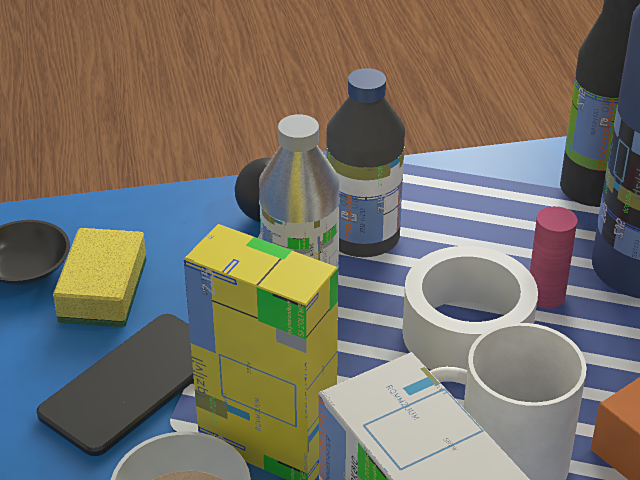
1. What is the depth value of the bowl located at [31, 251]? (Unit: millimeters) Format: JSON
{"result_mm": 1141}
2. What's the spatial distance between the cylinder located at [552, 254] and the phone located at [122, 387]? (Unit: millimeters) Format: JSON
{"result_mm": 348}
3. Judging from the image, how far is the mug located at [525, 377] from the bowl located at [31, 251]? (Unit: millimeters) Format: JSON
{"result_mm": 440}
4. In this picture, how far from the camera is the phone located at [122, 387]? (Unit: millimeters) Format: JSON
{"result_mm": 1010}
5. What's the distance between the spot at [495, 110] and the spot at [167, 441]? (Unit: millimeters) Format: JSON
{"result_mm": 2001}
